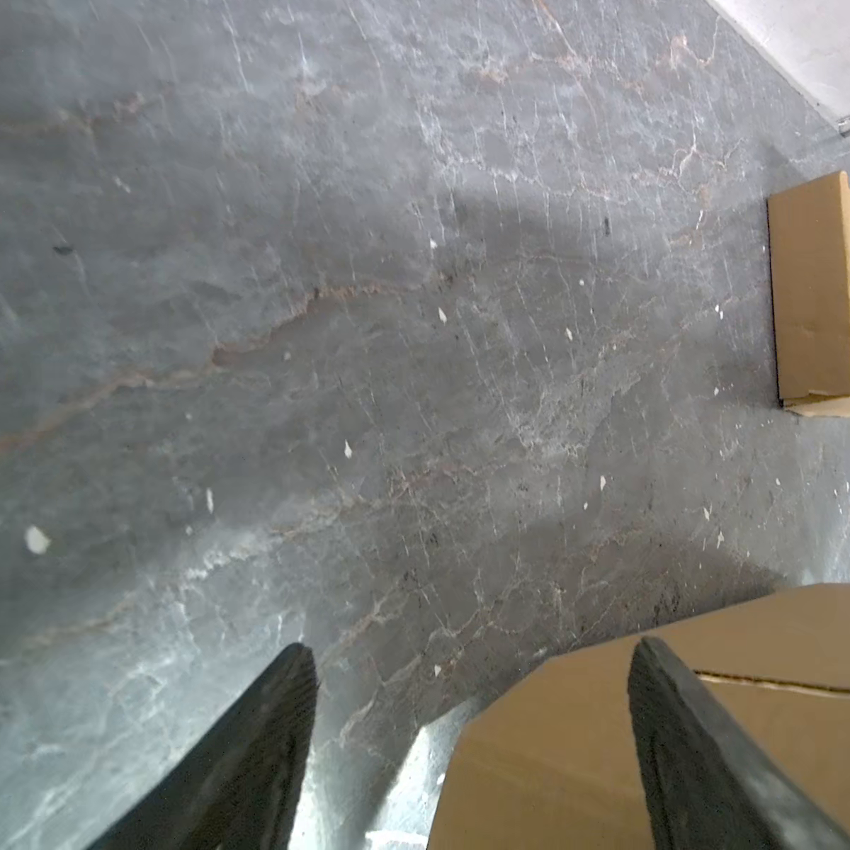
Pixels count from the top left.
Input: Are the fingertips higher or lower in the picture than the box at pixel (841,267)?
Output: lower
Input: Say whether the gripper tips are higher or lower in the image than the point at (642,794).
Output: higher
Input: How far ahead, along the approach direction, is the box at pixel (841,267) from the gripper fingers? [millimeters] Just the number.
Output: 296
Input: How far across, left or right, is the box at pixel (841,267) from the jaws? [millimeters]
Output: right: 279
